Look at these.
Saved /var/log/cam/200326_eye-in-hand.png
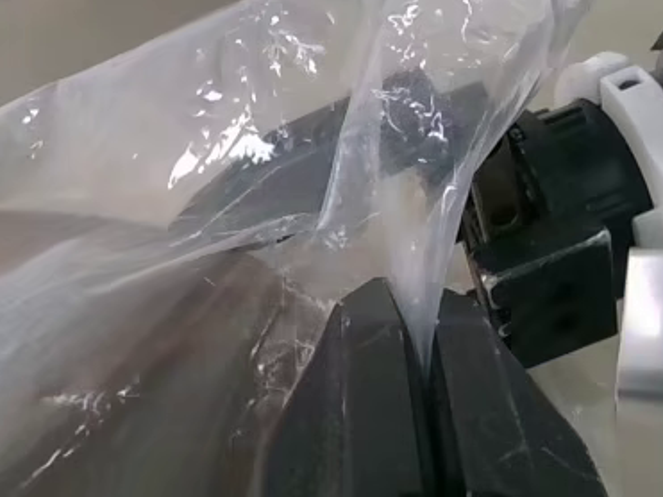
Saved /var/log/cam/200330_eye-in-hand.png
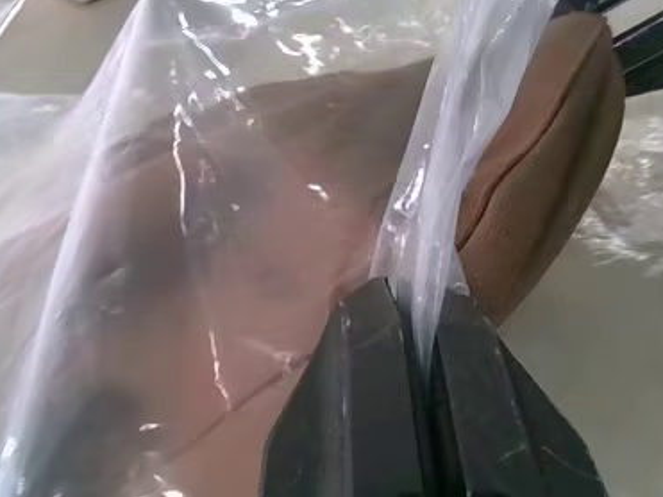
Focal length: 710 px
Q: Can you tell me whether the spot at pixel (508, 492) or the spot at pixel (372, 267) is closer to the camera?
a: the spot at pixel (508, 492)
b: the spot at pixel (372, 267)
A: a
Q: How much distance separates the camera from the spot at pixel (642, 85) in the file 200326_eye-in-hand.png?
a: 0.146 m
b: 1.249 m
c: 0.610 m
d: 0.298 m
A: a
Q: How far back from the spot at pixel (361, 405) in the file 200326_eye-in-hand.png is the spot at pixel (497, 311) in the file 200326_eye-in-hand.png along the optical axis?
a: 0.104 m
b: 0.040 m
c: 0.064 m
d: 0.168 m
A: c
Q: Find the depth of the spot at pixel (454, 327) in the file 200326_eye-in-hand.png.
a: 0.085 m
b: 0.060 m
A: a
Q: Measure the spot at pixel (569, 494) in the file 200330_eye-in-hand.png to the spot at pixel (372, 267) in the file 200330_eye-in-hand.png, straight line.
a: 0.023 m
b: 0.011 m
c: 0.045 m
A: c
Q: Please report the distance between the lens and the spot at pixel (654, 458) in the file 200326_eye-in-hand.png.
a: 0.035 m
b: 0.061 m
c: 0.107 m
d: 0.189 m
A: c
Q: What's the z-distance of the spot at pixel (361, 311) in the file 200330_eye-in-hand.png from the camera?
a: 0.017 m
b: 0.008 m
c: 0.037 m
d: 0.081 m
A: d
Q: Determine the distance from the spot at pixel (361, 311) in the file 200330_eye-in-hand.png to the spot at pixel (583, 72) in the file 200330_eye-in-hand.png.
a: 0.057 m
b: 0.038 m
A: a
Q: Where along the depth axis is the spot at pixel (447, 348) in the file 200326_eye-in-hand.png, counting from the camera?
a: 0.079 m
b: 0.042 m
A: a
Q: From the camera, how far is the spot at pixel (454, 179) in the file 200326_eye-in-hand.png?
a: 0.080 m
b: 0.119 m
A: b
